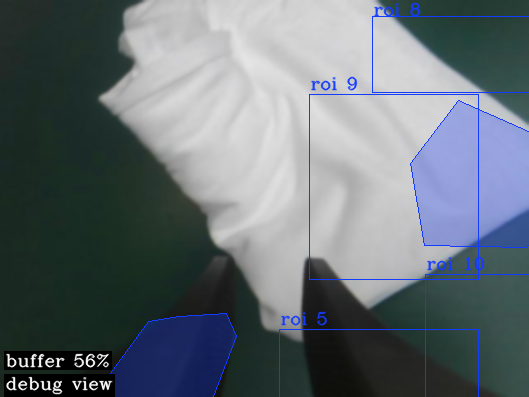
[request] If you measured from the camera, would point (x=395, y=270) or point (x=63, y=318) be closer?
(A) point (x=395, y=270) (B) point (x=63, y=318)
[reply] (A) point (x=395, y=270)
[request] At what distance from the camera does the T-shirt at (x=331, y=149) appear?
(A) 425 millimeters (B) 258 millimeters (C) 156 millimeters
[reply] (B) 258 millimeters
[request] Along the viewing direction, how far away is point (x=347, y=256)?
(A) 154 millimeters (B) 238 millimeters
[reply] (B) 238 millimeters
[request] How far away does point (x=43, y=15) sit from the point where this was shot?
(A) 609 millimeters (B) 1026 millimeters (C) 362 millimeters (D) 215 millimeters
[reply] (C) 362 millimeters
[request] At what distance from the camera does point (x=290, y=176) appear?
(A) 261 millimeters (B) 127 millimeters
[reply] (A) 261 millimeters
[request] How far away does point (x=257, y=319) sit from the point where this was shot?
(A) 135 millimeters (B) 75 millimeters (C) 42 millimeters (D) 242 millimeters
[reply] (D) 242 millimeters
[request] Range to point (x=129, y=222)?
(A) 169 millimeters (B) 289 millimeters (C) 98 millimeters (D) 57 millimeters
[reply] (B) 289 millimeters
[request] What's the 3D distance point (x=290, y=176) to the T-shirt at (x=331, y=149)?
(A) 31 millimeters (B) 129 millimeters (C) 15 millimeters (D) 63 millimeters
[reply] (A) 31 millimeters
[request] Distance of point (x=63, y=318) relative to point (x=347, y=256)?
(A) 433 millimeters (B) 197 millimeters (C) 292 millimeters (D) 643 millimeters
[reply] (B) 197 millimeters
